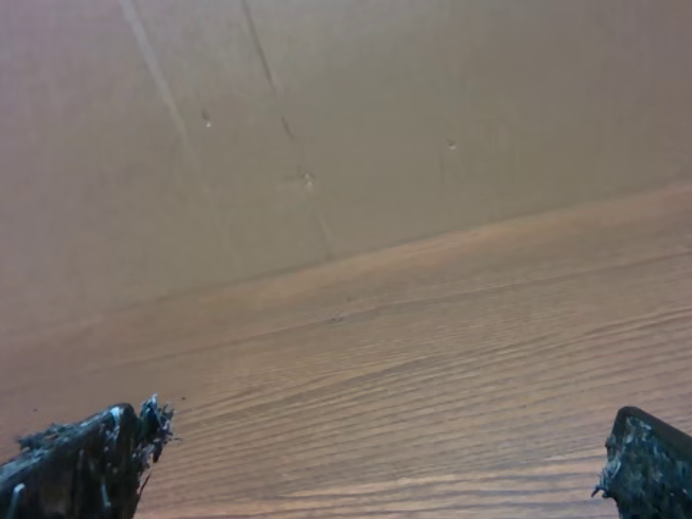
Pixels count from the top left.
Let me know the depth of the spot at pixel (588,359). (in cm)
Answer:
33.5 centimetres.
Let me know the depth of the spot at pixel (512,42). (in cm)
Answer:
50.8 centimetres.
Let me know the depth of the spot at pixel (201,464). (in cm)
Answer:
38.2 centimetres.
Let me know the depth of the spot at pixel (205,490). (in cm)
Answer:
35.5 centimetres.
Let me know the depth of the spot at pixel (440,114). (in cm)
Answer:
55.6 centimetres.
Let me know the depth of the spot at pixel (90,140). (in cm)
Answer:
64.4 centimetres.
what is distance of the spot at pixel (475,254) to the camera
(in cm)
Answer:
53.7 centimetres.
